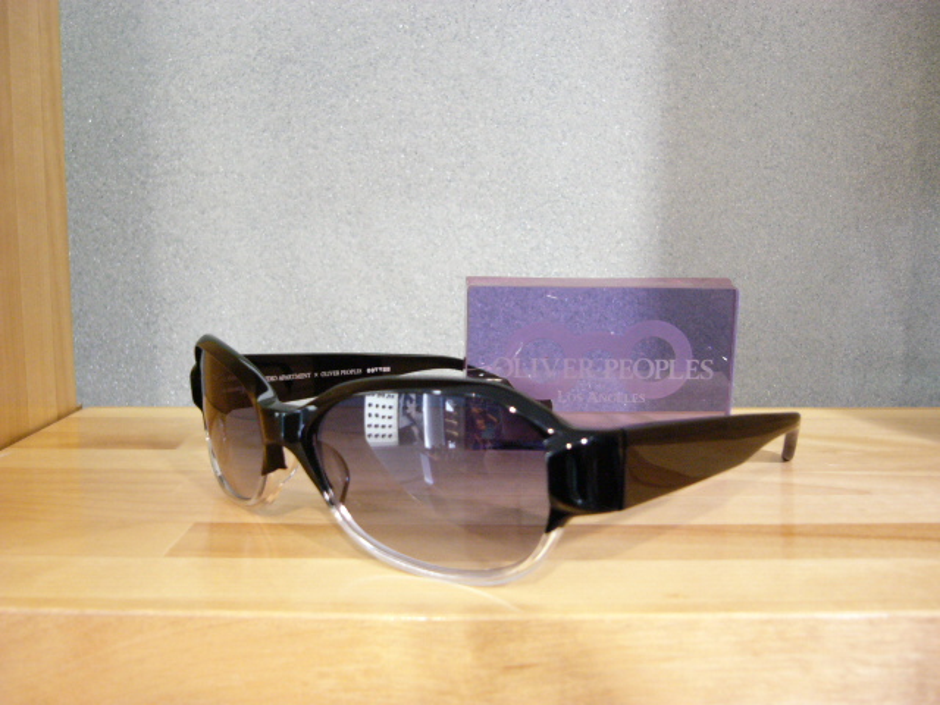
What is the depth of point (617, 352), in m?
0.32
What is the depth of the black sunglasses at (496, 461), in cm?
28.1
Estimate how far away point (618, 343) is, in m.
0.32
